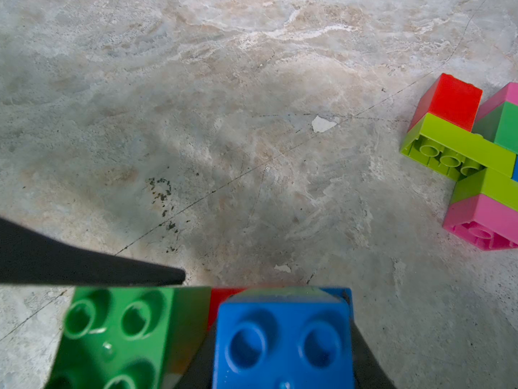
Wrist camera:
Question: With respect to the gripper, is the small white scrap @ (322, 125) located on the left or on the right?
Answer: right

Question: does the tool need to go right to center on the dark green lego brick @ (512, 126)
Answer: yes

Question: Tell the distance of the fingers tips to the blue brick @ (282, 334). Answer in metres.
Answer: 0.041 metres

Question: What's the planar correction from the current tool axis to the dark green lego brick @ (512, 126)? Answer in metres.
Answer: 0.175 metres right, 0.033 metres up

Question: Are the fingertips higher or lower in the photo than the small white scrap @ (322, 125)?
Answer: lower

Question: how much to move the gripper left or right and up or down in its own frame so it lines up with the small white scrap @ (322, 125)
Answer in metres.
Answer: 0.038 metres right, 0.026 metres up

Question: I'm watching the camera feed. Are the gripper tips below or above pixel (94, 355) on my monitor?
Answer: above

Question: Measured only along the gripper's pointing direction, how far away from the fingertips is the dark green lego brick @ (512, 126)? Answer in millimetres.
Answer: 116 millimetres

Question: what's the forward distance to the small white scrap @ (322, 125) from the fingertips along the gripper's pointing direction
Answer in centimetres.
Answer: 14.3 centimetres

